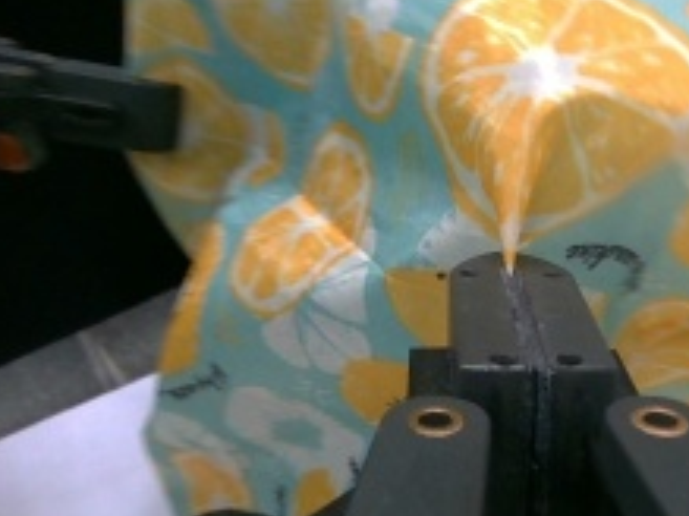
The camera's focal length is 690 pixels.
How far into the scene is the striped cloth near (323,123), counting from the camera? Not in the image
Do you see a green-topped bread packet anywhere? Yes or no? No
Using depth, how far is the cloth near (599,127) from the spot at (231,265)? 4.8 inches
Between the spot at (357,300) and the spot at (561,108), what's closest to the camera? The spot at (561,108)
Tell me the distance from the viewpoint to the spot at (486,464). 2.5 inches
